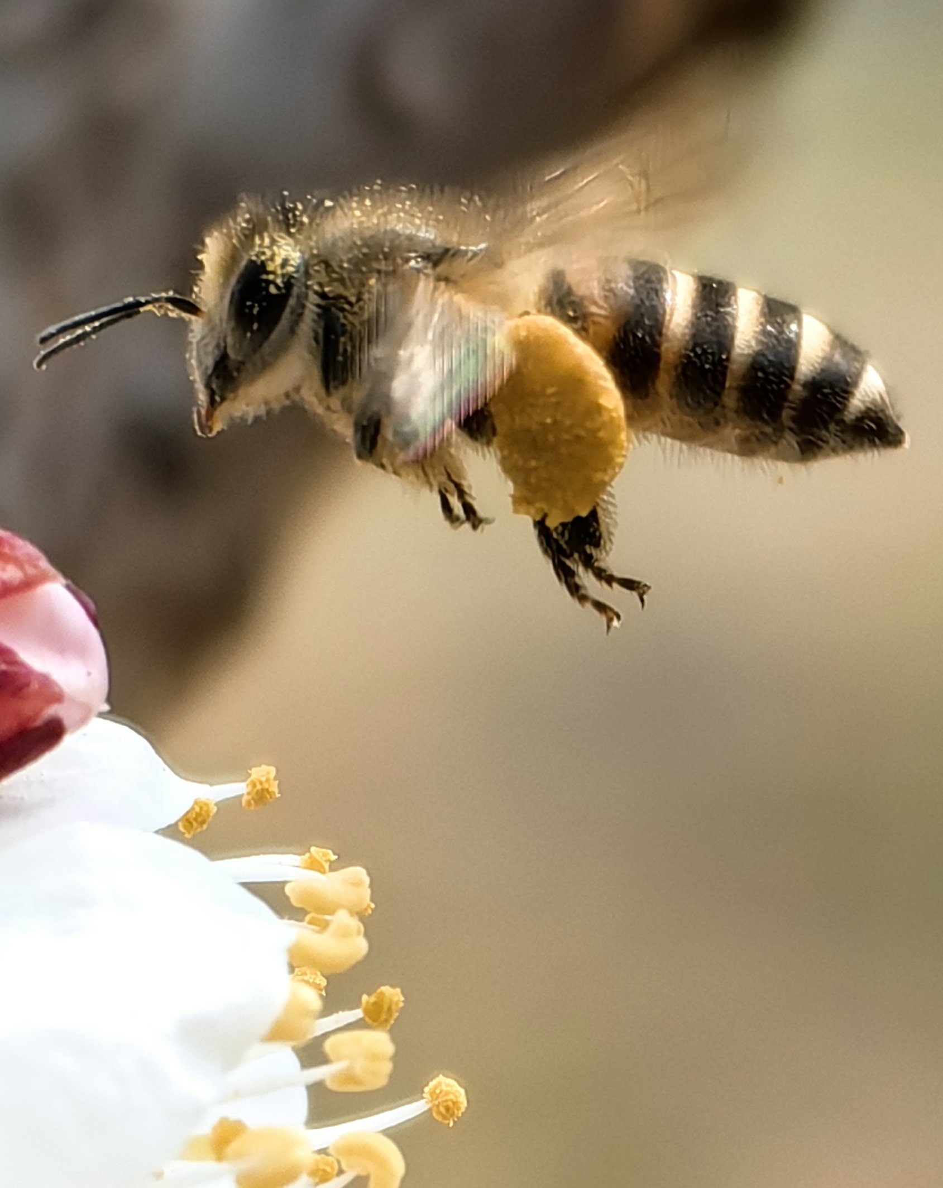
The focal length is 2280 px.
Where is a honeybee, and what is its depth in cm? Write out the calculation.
Location: (505, 349)
Edge pixels: (53, 325), (891, 409)
Span in pixels = √((891 − 53)² + (409 − 325)²) = 842 px
Physical span ≈ 1.4 cm
Depth = focal length × physical span / span in pixels = 2280 × 1.4 / 842 = 3.8 cm
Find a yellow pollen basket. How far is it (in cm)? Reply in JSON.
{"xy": [557, 422], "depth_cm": 3.7}
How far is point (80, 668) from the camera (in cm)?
3.4
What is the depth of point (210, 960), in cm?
3.3
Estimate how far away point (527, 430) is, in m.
0.037
